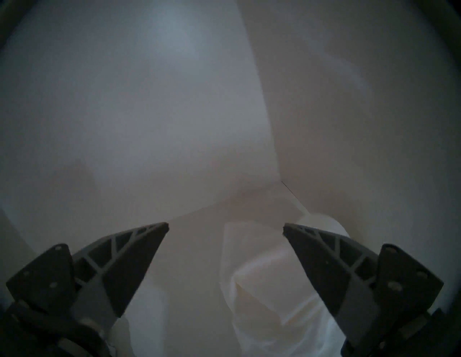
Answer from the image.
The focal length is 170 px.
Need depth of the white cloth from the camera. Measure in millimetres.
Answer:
Approximately 144 millimetres
